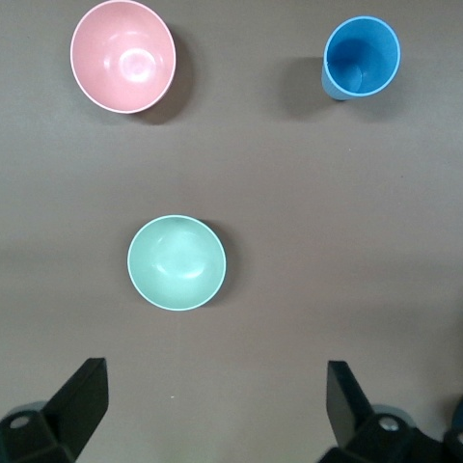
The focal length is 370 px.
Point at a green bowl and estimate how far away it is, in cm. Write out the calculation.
Pixel: (176, 256)
Endpoints: (127, 262), (225, 262)
Size in pixels = 225 - 127 = 98 px
Physical size ≈ 13.7 cm
Distance = focal length * physical size / size in pixels = 370 * 13.7 / 98 = 51.7 cm
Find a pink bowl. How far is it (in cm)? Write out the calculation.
Pixel: (122, 53)
Endpoints: (70, 56), (175, 56)
Size in pixels = 175 - 70 = 105 px
Physical size ≈ 13.4 cm
Distance = focal length * physical size / size in pixels = 370 * 13.4 / 105 = 47.2 cm
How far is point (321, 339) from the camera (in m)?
0.580
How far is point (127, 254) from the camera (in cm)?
57.3
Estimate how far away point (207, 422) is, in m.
0.615
